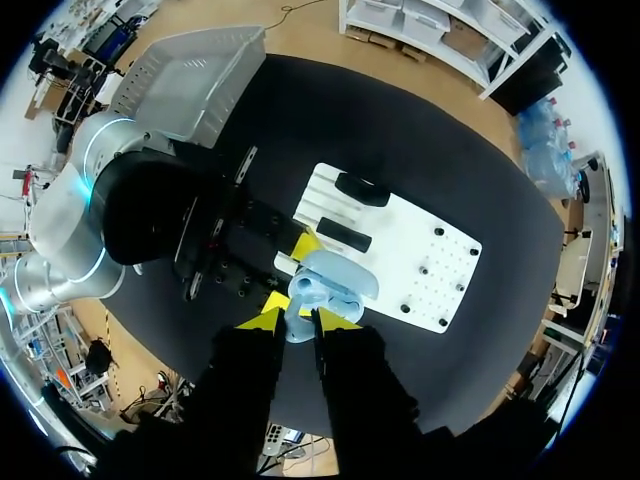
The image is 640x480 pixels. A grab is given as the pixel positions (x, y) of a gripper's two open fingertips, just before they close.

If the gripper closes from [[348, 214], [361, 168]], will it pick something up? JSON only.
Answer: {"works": true}

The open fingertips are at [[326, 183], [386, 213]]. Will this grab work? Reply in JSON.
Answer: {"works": true}

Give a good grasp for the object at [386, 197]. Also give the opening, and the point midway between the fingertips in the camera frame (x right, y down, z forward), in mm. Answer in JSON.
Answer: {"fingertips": [[352, 209], [366, 176]], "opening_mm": 48, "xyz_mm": [68, -53, 265]}

